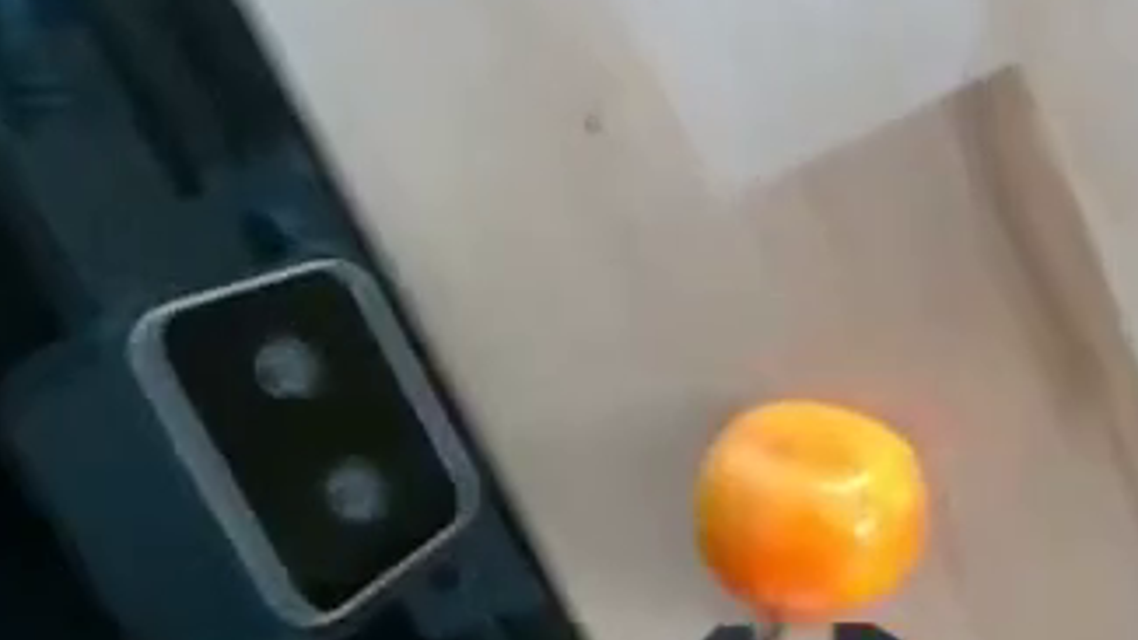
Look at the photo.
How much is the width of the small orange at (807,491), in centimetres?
2.9 centimetres
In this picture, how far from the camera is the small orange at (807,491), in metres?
0.140 metres
